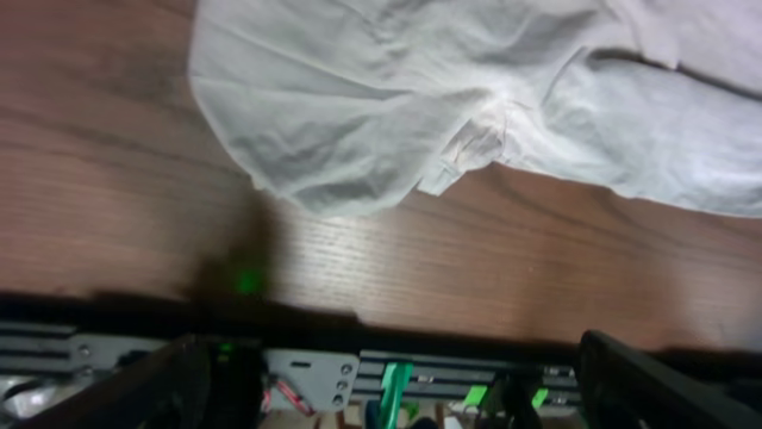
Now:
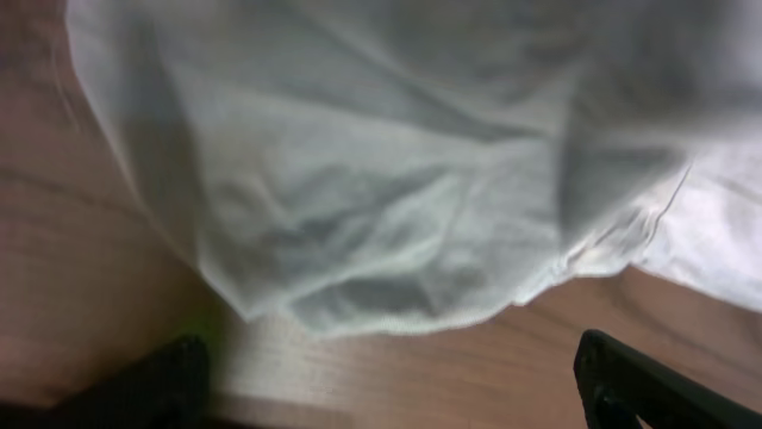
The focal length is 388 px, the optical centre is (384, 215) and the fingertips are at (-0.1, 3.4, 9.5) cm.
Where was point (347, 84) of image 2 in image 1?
[307, 80]
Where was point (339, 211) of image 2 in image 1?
[315, 144]
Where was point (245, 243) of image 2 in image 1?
[272, 162]
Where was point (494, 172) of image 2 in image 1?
[391, 115]
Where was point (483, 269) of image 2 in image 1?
[397, 168]
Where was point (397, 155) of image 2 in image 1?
[339, 113]
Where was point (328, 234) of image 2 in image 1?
[311, 156]
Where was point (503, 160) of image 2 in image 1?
[394, 108]
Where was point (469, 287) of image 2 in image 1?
[391, 179]
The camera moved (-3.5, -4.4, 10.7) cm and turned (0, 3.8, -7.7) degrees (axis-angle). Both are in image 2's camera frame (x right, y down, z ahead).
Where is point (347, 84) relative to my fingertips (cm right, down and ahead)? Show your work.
Match in image 1: (307, 80)
Lens distortion: small
With the camera's turn undone = (307, 80) rotated by (0, -3.8, 7.7) degrees = (299, 67)
Parallax in x = 299 - 347 = -48 px
Pixels from centre = 299 - 384 = -85 px
Depth = (focal length * move right - pixels from centre * move ahead) / parallax = (388 * (-3.5) - (-85) * 10.7) / (-48) = (-1358 - (-909.5)) / (-48) = -448.5 / (-48) = 9.3 cm
Right of the camera = (x - centre x) * depth / focal length = (347 - 384) * 9.3 / 388 = -0.9 cm
Down from the camera = (y - centre y) * depth / focal length = (84 - 215) * 9.3 / 388 = -3.1 cm
Offset = (right, down, depth) - fingertips = (-0.9, -3.1, 9.3) - (-0.1, 3.4, 9.5) = (-0.8, -6.5, -0.2) cm
If I closed now, would that point be between the fingertips? no
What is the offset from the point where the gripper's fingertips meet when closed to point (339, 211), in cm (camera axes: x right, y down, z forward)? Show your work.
Match in image 1: (315, 144)
Lens distortion: small
With the camera's turn undone = (315, 144) rotated by (0, -3.8, 7.7) degrees = (299, 133)
Parallax in y = 133 - 211 = -78 px
Pixels from centre = 133 - 215 = -82 px
Depth = (focal length * move down - pixels from centre * move ahead) / parallax = (388 * (-4.4) - (-82) * 10.7) / (-78) = (-1707.2 - (-877.4)) / (-78) = -829.8 / (-78) = 10.6 cm
Right of the camera = (x - centre x) * depth / focal length = (339 - 384) * 10.6 / 388 = -1.2 cm
Down from the camera = (y - centre y) * depth / focal length = (211 - 215) * 10.6 / 388 = -0.1 cm
Offset = (right, down, depth) - fingertips = (-1.2, -0.1, 10.6) - (-0.1, 3.4, 9.5) = (-1.1, -3.5, 1.1) cm
If I closed now, would that point be between the fingertips? no
